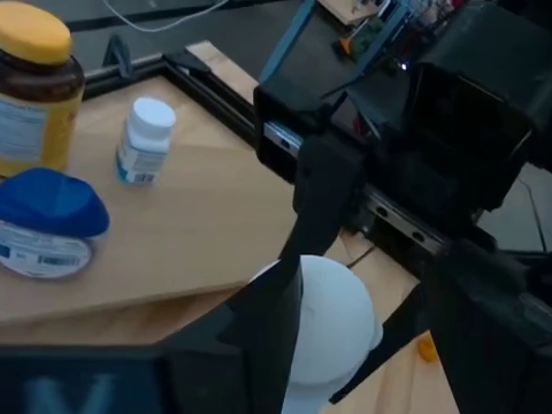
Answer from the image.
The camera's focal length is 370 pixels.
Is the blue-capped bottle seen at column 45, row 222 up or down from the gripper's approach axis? down
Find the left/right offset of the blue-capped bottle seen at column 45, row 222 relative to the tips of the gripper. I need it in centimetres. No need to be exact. 19 centimetres left
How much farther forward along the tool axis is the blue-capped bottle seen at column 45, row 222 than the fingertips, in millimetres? 123 millimetres
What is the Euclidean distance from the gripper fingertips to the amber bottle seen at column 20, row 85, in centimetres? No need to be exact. 29 centimetres
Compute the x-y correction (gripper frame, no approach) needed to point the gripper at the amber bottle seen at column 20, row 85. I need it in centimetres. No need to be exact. 23 centimetres left; 5 centimetres up
